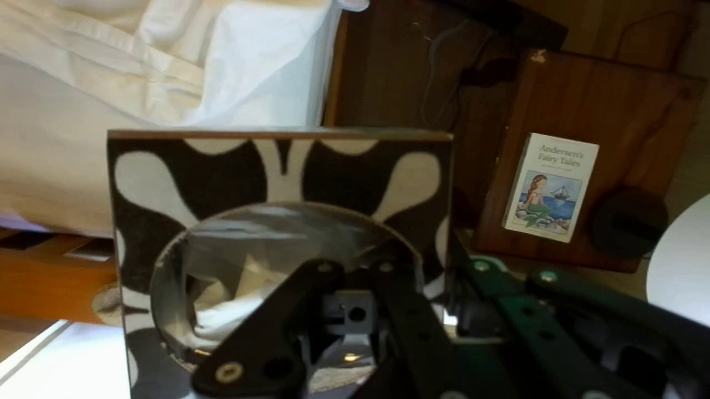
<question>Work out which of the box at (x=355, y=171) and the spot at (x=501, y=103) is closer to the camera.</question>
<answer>the box at (x=355, y=171)</answer>
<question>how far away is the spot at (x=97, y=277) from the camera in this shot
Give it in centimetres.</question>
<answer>42.9 cm</answer>
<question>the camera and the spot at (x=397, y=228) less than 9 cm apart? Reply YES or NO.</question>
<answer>NO</answer>
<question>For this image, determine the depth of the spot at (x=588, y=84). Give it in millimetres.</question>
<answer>782 mm</answer>
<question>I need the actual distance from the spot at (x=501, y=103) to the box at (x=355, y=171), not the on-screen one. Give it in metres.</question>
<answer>1.286 m</answer>
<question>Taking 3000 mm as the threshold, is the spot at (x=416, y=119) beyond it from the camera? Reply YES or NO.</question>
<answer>NO</answer>
